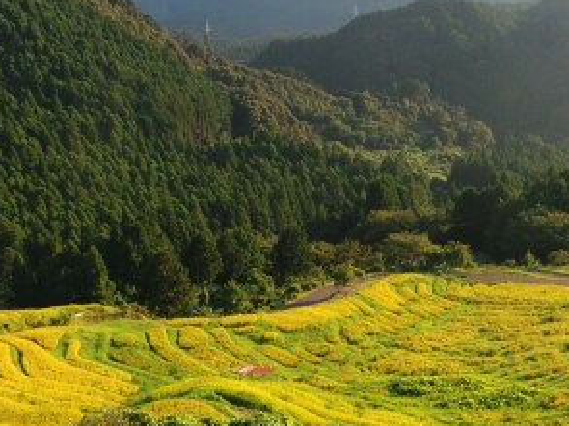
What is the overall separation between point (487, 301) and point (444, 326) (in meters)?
11.8

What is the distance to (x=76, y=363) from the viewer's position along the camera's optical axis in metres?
42.1

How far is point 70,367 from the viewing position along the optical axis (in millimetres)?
40760

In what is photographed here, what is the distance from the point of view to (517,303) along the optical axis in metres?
68.1

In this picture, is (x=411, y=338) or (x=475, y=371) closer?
(x=475, y=371)

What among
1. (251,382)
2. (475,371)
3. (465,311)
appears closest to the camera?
(251,382)

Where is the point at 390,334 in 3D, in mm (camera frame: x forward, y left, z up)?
(58409, -8347, -9545)

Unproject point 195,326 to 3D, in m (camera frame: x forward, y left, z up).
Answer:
(51.57, 5.97, -7.78)

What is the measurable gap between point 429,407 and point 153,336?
62.6ft

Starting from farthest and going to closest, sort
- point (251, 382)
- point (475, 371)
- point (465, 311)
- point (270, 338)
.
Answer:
point (465, 311) → point (270, 338) → point (475, 371) → point (251, 382)

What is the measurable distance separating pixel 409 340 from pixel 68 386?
2689 cm

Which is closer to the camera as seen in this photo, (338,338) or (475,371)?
(475,371)

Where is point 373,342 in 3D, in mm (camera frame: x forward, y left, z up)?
(55284, -6609, -9592)

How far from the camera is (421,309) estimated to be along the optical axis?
6697 centimetres

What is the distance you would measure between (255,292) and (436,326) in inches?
873

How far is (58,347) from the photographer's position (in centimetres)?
4420

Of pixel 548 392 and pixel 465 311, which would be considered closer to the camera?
pixel 548 392

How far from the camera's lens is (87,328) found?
4829 cm

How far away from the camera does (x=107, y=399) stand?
34.1 meters

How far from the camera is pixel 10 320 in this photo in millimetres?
56140

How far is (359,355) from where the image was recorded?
50734 millimetres

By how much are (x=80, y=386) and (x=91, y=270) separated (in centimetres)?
4486

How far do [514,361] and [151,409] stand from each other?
1005 inches
